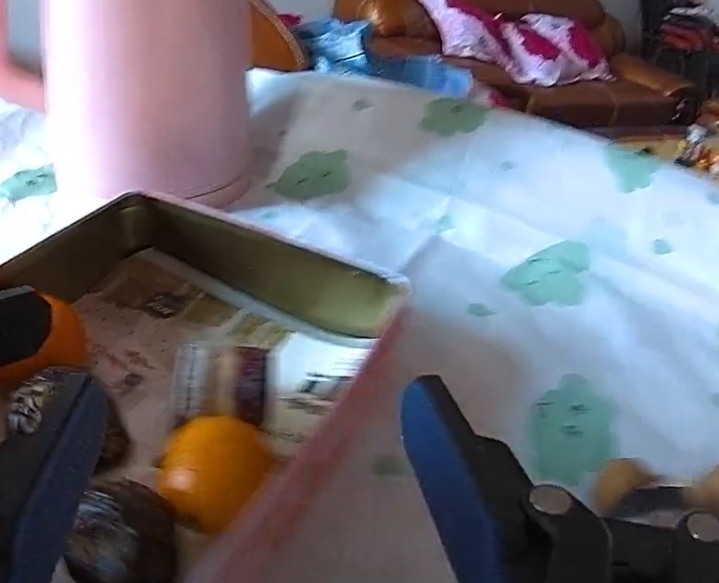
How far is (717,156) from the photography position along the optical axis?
167.4 centimetres

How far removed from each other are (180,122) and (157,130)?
0.01 m

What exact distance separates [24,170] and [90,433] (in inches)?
13.51

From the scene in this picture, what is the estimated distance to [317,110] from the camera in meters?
0.41

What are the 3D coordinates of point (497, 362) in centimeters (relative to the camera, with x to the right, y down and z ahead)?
(6.7, 3.4, 26.8)

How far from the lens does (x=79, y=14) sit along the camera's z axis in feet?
0.86

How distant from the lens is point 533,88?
7.404 ft

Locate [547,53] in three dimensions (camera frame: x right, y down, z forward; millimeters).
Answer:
(935, -1091, 2440)

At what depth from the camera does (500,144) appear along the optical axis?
0.38 meters

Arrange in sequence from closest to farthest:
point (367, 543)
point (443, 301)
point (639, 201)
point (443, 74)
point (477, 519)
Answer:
point (477, 519), point (367, 543), point (443, 301), point (639, 201), point (443, 74)

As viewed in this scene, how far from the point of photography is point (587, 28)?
9.719 feet

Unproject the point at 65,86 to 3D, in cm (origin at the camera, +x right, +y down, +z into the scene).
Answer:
(-17.4, -12.3, 29.3)

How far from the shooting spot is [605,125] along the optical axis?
2.47 m

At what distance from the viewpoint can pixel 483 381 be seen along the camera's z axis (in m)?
0.26

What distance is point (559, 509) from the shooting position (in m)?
0.08

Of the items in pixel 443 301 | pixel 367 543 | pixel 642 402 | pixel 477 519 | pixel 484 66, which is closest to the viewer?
pixel 477 519

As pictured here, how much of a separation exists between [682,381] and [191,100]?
1.047 feet

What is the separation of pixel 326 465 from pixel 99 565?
0.08 meters

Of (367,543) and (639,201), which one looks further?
(639,201)

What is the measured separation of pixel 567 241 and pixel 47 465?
1.084 feet

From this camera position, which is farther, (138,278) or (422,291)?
(422,291)

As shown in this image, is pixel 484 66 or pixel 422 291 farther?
pixel 484 66

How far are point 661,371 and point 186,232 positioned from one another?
0.26 meters
